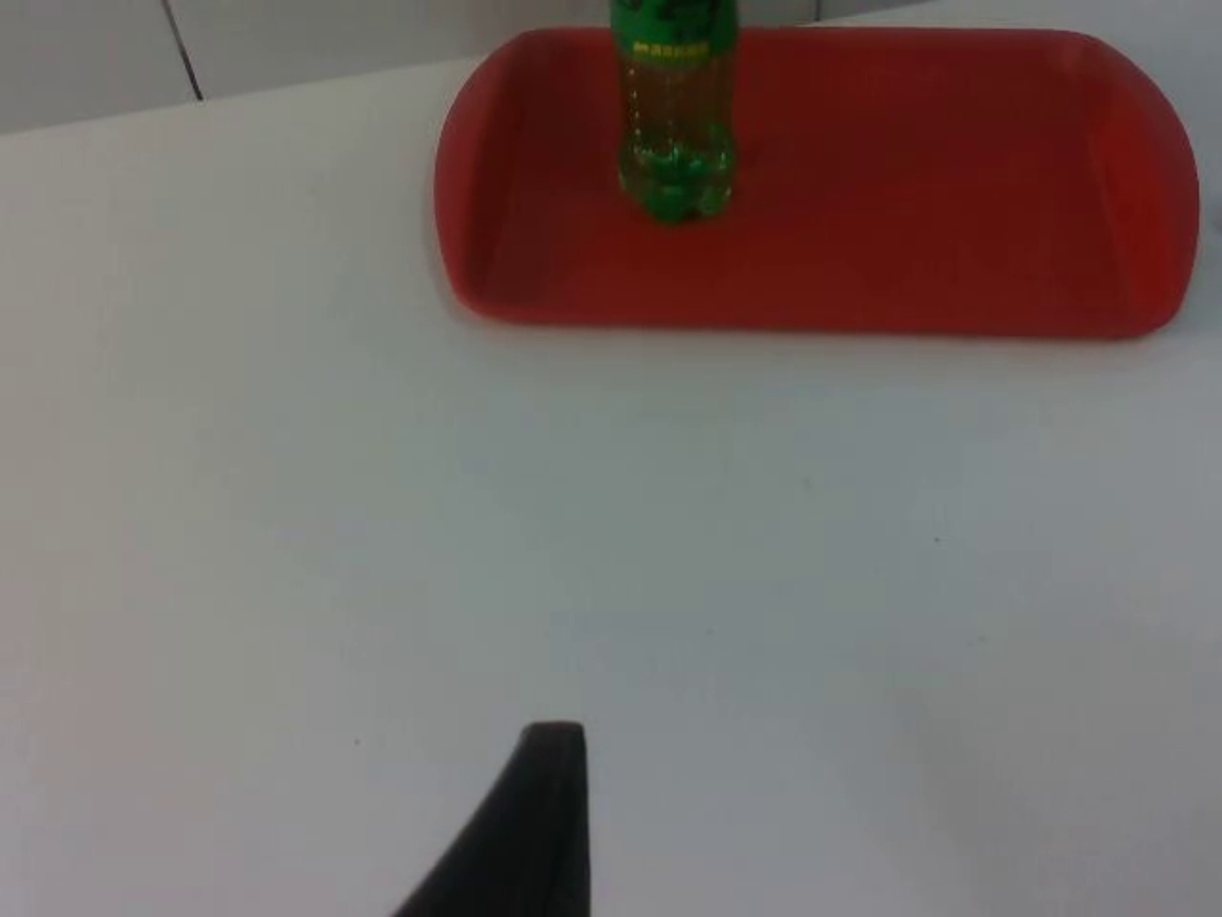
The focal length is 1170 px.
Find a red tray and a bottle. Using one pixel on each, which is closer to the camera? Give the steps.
Red tray: at (951, 182), depth ≈ 63.2 cm
Bottle: at (676, 42), depth ≈ 53.6 cm
Depths: 53.6 < 63.2
Answer: bottle
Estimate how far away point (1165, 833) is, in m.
0.408
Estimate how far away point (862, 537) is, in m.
0.491
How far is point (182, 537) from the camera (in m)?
0.504
